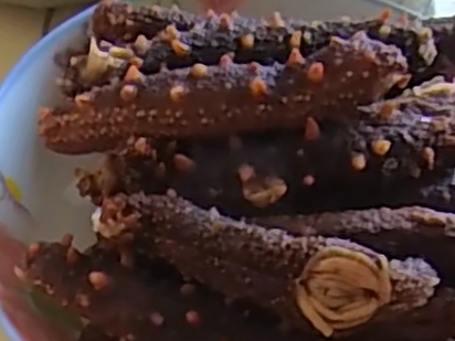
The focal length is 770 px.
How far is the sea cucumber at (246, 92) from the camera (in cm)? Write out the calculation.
Opposite edges: (38, 134), (407, 65)
Physical span: about 11.0 cm
Span in pixels = sqrt((407 - 38)^2 + (134 - 65)^2) = 375 px
Distance = focal length * physical span / span in pixels = 770 * 11.0 / 375 = 22.6 cm
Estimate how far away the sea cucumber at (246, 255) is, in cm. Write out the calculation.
Opposite edges: (93, 218), (422, 305)
Physical span: about 9.2 cm
Span in pixels = sqrt((422 - 93)^2 + (305 - 218)^2) = 340 px
Distance = focal length * physical span / span in pixels = 770 * 9.2 / 340 = 20.8 cm
